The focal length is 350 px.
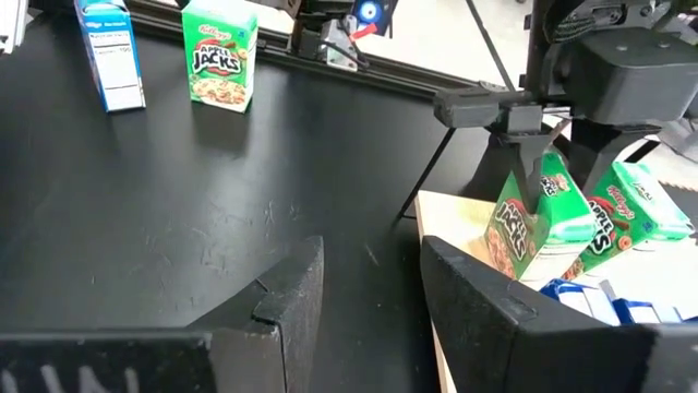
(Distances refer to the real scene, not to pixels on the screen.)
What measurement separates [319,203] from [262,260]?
0.324 feet

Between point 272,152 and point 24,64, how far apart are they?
1.068 ft

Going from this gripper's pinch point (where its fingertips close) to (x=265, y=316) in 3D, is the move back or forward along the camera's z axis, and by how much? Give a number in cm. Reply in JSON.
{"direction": "back", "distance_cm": 4.8}

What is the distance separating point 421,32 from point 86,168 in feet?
9.14

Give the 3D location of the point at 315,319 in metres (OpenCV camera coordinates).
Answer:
(-0.008, 0.032, 0.092)

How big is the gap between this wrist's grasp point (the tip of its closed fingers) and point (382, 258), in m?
0.29

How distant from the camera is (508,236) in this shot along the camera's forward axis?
315mm

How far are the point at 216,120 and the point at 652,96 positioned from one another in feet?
1.42

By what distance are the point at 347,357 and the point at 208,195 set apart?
0.22 metres

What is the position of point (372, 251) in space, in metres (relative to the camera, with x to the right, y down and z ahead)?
(0.027, 0.062, 0.397)

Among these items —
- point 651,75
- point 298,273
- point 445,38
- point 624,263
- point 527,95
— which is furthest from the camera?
point 445,38

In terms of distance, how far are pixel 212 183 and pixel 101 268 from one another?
13.3 cm

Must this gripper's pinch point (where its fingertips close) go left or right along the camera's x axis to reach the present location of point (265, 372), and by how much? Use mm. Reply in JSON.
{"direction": "left", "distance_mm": 23}

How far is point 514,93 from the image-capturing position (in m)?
0.24

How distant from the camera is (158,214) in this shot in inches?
14.14

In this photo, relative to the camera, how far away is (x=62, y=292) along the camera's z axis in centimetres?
29.4

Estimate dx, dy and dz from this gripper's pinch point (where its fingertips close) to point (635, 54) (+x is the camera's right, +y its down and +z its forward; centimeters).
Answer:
(14.0, -9.3, 7.4)

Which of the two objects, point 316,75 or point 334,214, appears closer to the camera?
point 334,214

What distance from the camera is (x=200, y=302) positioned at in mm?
316

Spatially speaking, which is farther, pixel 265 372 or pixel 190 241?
pixel 190 241

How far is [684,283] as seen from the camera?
483 mm

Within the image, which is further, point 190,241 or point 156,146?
point 156,146

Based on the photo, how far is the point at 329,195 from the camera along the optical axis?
431 mm

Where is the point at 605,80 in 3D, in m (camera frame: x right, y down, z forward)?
(0.136, -0.061, 0.184)

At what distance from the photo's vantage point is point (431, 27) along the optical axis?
111.28 inches

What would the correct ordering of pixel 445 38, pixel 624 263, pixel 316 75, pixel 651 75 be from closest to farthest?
pixel 651 75 → pixel 624 263 → pixel 316 75 → pixel 445 38

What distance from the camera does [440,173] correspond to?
50.8 cm
